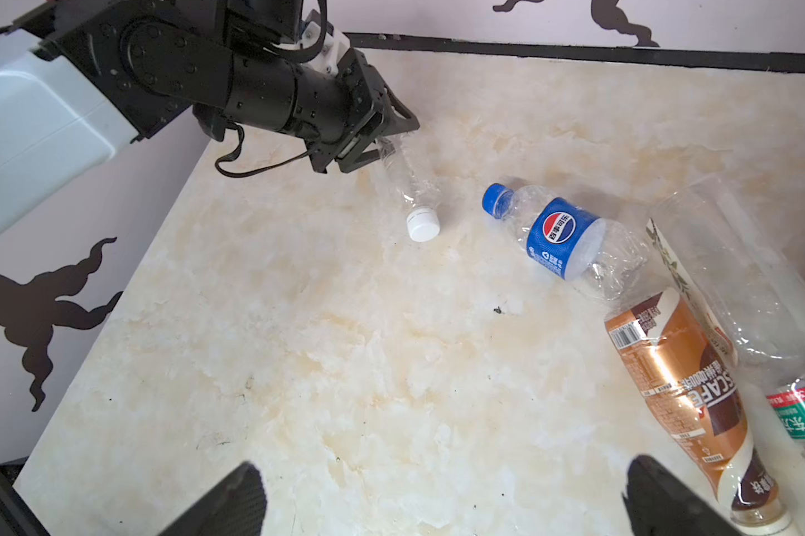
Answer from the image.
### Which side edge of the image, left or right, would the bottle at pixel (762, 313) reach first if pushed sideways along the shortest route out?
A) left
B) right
B)

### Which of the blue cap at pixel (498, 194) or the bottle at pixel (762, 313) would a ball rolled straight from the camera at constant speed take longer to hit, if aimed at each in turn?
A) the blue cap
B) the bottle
A)

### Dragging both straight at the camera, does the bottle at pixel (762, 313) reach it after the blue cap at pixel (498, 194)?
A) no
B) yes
A)

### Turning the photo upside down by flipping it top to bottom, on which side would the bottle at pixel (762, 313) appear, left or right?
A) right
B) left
A)

